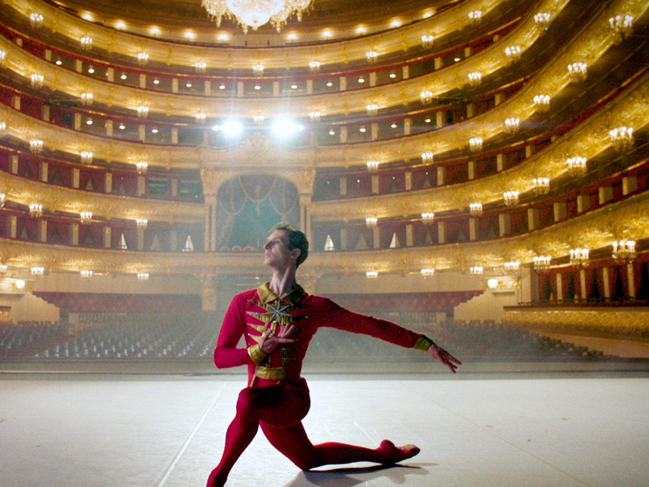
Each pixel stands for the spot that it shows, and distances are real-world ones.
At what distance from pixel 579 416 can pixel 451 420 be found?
123 centimetres

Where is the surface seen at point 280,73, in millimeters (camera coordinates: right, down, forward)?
(-3035, -11124, 33457)

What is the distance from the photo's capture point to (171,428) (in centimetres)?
396

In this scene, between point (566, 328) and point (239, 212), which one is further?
point (239, 212)

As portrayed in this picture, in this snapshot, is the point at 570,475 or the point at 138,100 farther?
the point at 138,100

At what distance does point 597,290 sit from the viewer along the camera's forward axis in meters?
19.6

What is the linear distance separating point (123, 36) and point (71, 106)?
243 inches

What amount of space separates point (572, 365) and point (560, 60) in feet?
45.2

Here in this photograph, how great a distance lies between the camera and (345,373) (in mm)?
8346

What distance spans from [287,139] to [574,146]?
16403 millimetres

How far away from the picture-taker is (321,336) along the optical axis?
593 inches

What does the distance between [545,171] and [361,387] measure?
16855 millimetres

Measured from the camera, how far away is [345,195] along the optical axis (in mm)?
31176

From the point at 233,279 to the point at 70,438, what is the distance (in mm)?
24867

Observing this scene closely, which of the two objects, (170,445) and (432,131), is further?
(432,131)

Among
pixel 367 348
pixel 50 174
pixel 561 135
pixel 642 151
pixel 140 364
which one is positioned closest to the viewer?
pixel 140 364

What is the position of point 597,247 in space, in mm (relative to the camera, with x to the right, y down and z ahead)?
(8403, 154, 16958)

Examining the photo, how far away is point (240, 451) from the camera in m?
2.53

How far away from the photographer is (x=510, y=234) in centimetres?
2383

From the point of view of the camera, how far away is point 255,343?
2.76 m

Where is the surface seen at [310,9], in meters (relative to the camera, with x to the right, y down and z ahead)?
(-1.03, -14.81, 32.67)

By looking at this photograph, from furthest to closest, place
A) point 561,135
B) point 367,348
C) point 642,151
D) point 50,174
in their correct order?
point 50,174
point 561,135
point 642,151
point 367,348

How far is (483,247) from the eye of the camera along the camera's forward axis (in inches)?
987
